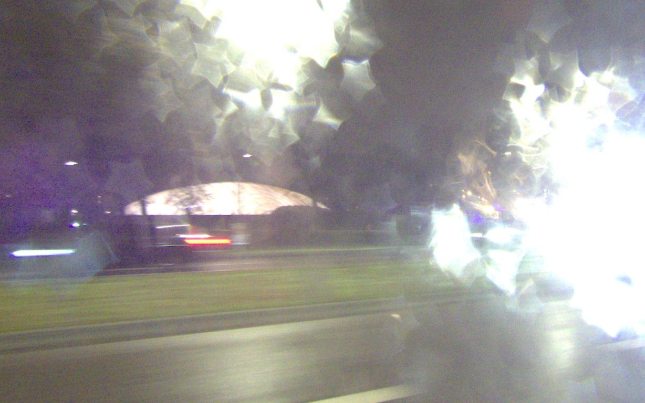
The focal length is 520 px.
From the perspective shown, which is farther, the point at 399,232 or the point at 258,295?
the point at 399,232

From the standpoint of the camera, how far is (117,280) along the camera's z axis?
9171mm

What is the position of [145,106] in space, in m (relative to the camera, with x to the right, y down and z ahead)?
(-7.03, -3.66, 21.34)

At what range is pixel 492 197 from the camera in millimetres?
69373

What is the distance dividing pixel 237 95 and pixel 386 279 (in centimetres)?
1549

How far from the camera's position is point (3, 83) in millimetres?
19929

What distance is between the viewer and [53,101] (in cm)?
2048

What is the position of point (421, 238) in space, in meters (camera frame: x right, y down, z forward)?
(5.92, 2.11, 30.30)

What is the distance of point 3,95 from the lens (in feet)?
65.4

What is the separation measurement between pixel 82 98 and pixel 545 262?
17742 mm

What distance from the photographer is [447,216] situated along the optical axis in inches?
1629

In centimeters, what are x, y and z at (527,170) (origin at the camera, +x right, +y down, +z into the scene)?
(1368, -196, 3366)

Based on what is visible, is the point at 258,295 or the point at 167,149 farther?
the point at 167,149

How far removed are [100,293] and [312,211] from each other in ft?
225

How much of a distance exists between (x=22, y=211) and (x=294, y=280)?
58885 mm

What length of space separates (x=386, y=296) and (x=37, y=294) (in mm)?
5218

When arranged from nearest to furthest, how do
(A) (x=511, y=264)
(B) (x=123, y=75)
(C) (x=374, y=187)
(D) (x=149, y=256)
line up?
(A) (x=511, y=264), (D) (x=149, y=256), (B) (x=123, y=75), (C) (x=374, y=187)

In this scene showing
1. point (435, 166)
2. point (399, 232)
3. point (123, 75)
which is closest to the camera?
point (123, 75)

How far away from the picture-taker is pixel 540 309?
292 inches

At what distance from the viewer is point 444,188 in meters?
40.9

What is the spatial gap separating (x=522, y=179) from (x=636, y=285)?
25.1m

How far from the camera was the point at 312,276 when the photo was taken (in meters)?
9.64
